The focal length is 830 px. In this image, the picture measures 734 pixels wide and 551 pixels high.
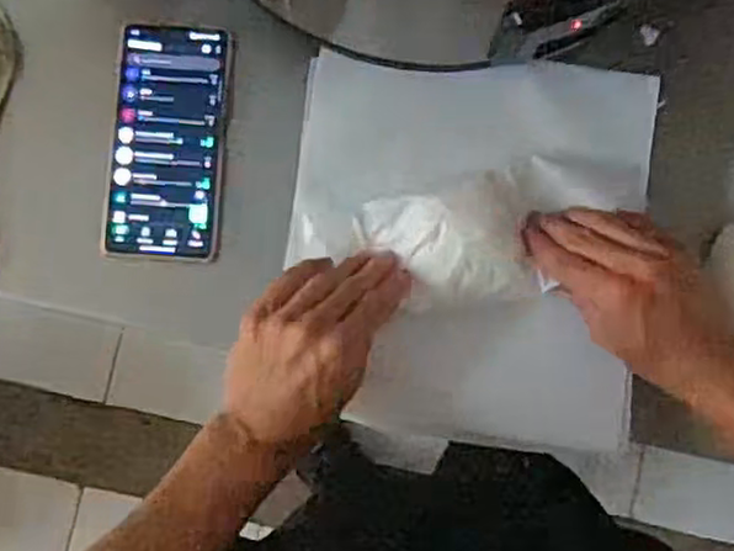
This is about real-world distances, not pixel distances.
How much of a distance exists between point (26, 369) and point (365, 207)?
1.020m

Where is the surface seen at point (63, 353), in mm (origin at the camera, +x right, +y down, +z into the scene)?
(-507, 127, 1421)

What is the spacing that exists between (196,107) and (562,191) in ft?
0.865

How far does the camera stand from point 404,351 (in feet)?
1.995

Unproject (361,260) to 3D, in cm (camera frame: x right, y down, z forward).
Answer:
(-0.4, -1.1, 57.5)

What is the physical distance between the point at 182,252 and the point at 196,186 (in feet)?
0.151

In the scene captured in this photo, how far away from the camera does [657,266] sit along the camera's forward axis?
0.491 m

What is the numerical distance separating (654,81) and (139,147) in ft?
1.214

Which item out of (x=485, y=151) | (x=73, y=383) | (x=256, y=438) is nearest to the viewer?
(x=256, y=438)

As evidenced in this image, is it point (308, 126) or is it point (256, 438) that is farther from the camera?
point (308, 126)

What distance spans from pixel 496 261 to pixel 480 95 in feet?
0.392

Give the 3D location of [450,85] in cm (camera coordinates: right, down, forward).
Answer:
(5.9, -13.5, 58.1)

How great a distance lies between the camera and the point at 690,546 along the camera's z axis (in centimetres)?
135.4

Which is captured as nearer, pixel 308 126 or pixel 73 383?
pixel 308 126

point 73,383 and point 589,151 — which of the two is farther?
point 73,383

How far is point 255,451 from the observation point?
0.501 m

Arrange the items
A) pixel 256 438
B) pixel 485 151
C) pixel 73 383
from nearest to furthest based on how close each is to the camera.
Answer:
pixel 256 438 < pixel 485 151 < pixel 73 383

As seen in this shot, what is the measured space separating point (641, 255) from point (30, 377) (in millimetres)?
1177

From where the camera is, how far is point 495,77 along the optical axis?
576mm

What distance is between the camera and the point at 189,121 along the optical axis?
581 millimetres

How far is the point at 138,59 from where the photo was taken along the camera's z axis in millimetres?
581

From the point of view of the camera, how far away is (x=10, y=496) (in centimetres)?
147.3

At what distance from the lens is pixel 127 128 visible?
58.2 centimetres
